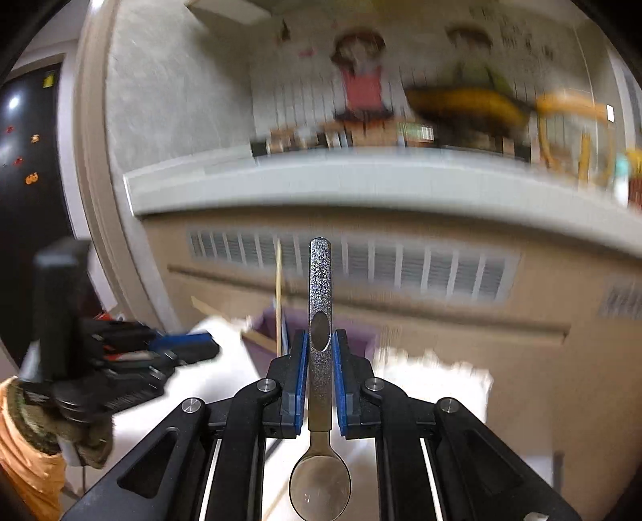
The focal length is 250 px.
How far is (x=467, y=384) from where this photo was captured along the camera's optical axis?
1.051 feet

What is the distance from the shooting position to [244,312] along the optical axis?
1.688 ft

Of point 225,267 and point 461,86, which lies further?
point 225,267

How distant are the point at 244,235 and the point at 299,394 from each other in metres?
0.371

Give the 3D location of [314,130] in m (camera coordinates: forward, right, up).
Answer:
(0.811, -0.019, 0.522)

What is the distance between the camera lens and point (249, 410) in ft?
0.207

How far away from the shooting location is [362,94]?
0.677 meters

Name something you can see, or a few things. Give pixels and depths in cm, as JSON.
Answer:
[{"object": "metal spoon", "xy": [319, 360], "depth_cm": 11.3}]

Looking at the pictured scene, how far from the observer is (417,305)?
1.098ft

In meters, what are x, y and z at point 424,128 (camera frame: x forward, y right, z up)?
(0.658, 0.345, 0.469)

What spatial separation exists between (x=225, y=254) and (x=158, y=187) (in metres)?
0.214

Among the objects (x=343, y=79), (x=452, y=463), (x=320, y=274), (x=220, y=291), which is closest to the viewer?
(x=452, y=463)

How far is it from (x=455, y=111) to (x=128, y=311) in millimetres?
923

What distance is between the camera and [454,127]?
36.9 cm

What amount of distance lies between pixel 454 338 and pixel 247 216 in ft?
1.264

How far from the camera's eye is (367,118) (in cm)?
71.7

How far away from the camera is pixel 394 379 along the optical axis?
0.357 meters

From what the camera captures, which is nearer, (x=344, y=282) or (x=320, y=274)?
(x=320, y=274)
